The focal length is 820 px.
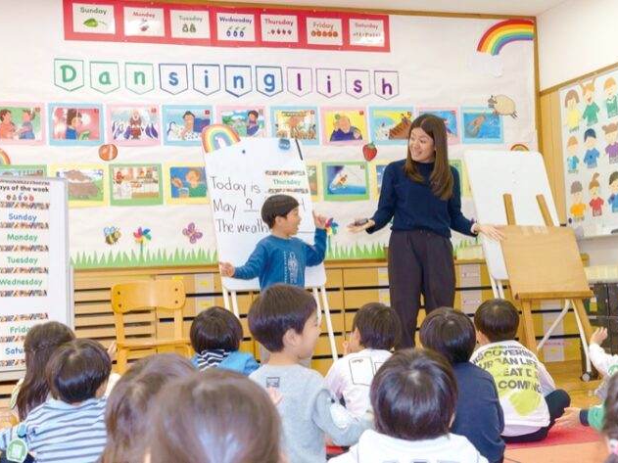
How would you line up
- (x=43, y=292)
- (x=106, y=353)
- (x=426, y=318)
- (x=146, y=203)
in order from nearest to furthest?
(x=106, y=353)
(x=426, y=318)
(x=43, y=292)
(x=146, y=203)

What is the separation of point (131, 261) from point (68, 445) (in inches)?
150

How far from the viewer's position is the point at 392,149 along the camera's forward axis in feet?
21.2

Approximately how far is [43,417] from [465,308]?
14.4ft

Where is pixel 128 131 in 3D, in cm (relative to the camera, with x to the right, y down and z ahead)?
(-129, -72, 593)

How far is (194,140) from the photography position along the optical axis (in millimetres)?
6046

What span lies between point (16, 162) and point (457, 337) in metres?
4.03

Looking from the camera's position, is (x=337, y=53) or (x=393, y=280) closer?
(x=393, y=280)

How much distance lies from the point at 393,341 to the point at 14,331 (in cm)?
187

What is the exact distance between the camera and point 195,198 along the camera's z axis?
601 cm

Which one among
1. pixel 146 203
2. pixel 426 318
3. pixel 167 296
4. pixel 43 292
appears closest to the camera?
pixel 426 318

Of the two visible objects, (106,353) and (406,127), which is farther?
(406,127)

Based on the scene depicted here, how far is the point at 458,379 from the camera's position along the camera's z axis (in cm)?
258

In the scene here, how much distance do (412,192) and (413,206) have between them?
71mm

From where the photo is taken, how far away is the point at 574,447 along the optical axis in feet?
11.3

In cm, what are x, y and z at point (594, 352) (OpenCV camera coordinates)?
(112, 48, 321)

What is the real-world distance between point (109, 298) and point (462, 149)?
118 inches

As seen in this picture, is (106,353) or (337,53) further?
(337,53)

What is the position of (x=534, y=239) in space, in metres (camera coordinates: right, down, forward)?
(1.42, 0.05, 5.19)

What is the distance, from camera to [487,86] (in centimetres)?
668

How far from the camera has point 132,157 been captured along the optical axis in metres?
5.93

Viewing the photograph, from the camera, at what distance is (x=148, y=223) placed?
19.4 feet

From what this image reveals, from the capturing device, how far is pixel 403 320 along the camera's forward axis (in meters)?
4.11
